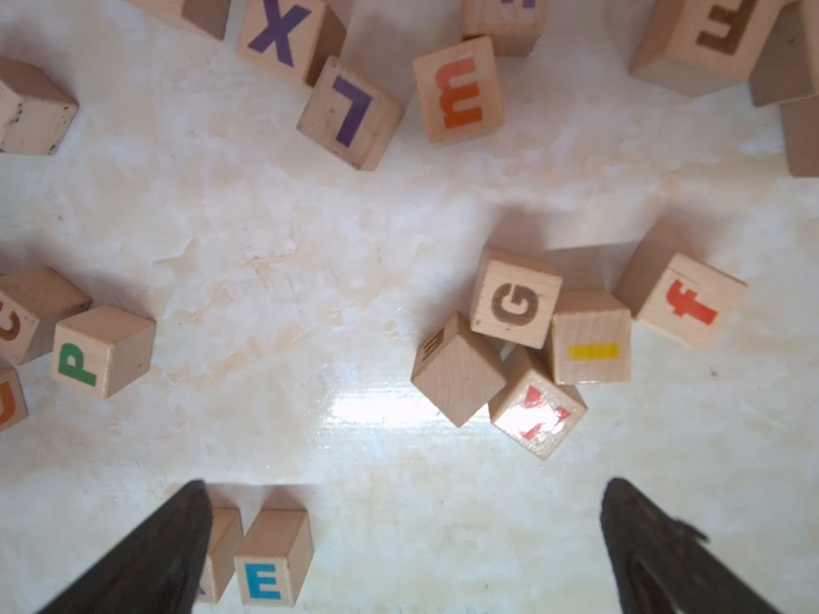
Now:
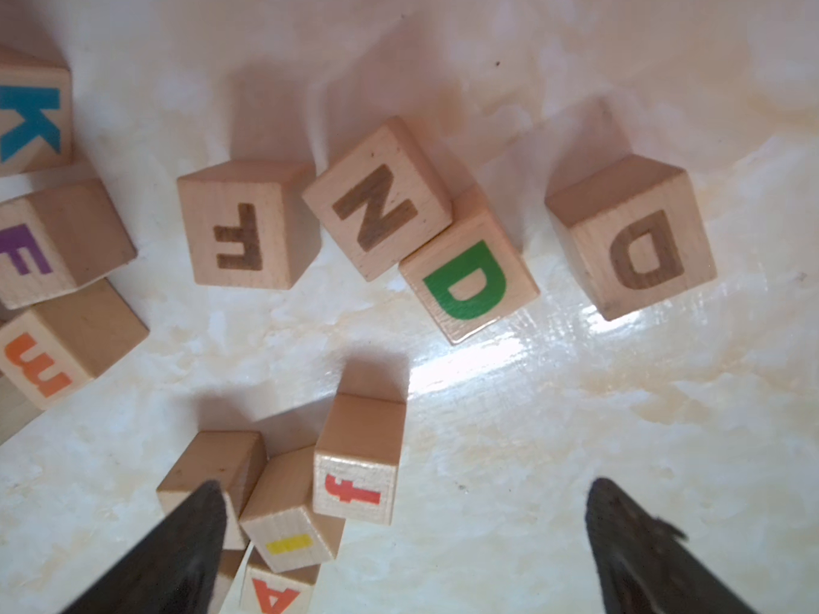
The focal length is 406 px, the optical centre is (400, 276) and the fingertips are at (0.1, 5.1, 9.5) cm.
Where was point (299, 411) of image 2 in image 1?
[596, 250]
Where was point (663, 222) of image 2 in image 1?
out of view
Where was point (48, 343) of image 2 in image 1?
[486, 73]
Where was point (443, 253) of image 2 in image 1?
out of view
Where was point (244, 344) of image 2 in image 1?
[579, 167]
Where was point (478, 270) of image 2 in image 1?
out of view
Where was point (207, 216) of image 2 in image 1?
out of view
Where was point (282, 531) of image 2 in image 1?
[595, 334]
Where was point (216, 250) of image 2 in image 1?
[703, 27]
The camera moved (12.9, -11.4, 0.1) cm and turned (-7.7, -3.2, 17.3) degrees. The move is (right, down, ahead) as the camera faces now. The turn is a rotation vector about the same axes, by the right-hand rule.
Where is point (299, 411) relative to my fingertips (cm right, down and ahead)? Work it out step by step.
In image 1: (596, 250)
Lens distortion: small
With the camera's turn undone = (596, 250) rotated by (7.7, 3.2, -17.3) degrees = (604, 129)
Disparity in x = 604 - 299 = 305 px
Pixels from centre = 604 - 400 = 204 px
Depth = (focal length · move right - pixels from centre · move ahead) / disparity = (406 · 12.9 - 204 · 0.1) / 305 = (5237.4 - 20.4) / 305 = 5217 / 305 = 17.1 cm
Right of the camera ≈ -4.3 cm
Down from the camera ≈ 5.3 cm
From the fingertips = (right, down, depth) - fingertips = (-4.3, 5.3, 17.1) - (0.1, 5.1, 9.5) = (-4.4, 0.2, 7.6) cm
Between the fingers? no
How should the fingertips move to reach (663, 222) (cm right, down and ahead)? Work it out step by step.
In image 1: out of view, so can't triangulate
Estimated depth ≈ 10.1 cm
Right of the camera = (x - centre x) · depth / focal length = (663 - 400) · 10.1 / 406 = 6.5 cm
Down from the camera = (y - centre y) · depth / focal length = (222 - 276) · 10.1 / 406 = -1.3 cm
From the fingertips = (right, down, depth) - fingertips = (6.5, -1.3, 10.1) - (0.1, 5.1, 9.5) = (6.4, -6.4, 0.6) cm
Between the fingers? no
